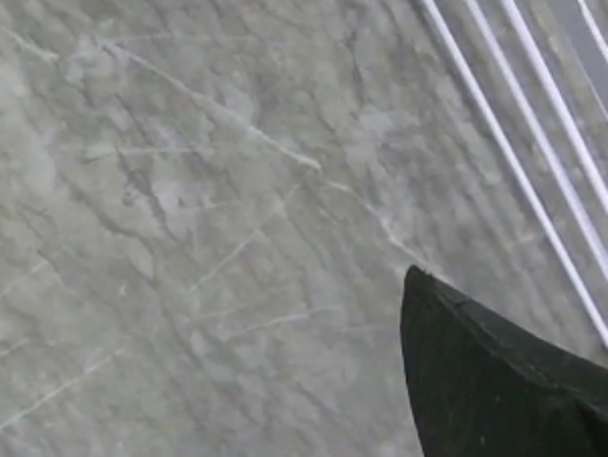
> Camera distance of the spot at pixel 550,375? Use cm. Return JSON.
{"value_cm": 9.9}
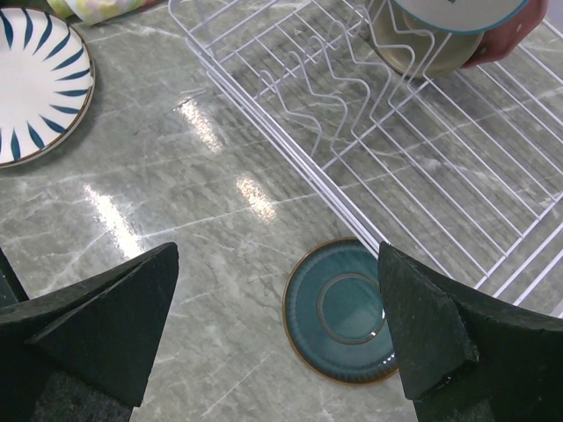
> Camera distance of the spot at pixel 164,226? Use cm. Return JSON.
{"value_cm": 36.7}
